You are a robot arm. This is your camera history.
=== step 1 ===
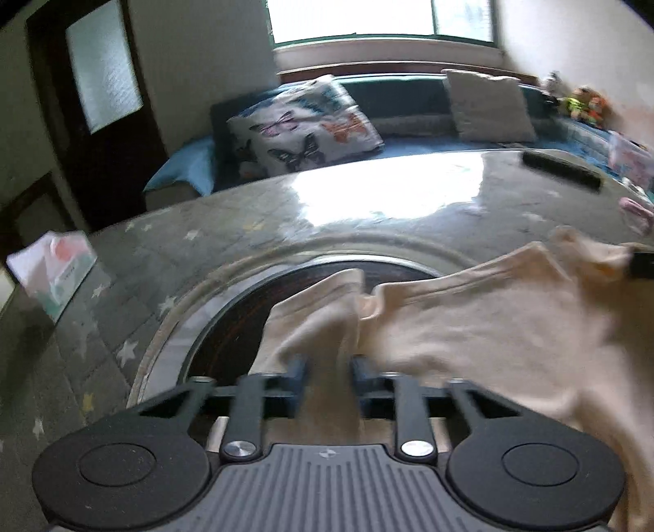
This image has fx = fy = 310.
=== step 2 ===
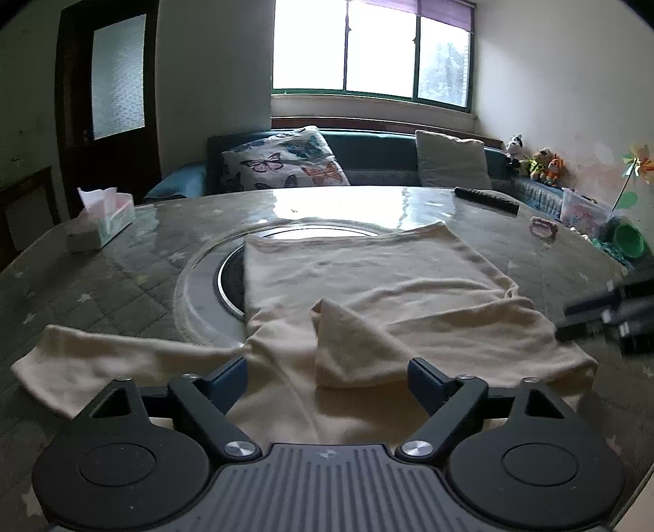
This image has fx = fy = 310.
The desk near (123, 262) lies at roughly 13.5 inches from the camera.
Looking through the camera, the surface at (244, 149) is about 59.8 inches away.
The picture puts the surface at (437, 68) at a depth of 91.8 inches.
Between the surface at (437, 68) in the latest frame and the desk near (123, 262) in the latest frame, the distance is 127.6 inches.
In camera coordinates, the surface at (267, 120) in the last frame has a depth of 69.4 inches.
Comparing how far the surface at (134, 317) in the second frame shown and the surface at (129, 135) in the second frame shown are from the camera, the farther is the surface at (129, 135) in the second frame shown.
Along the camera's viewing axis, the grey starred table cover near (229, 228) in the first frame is 13.5 inches out.
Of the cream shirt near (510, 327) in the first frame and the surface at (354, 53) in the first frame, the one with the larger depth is the surface at (354, 53) in the first frame.
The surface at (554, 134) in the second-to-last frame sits 61.0 inches from the camera.
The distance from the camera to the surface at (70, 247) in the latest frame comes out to 14.1 inches.
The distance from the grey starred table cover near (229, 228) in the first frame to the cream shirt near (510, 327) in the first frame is 12.1 inches.
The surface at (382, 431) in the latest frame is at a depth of 6.4 inches.
